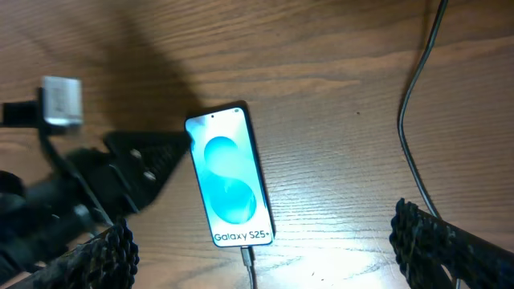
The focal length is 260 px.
how long is the phone at (223, 149)
Answer in millimetres. No need to be exact. Number only.
=> 158
Depth to the phone at (223, 149), please. Answer in millimetres. No need to be exact. Number only.
=> 285
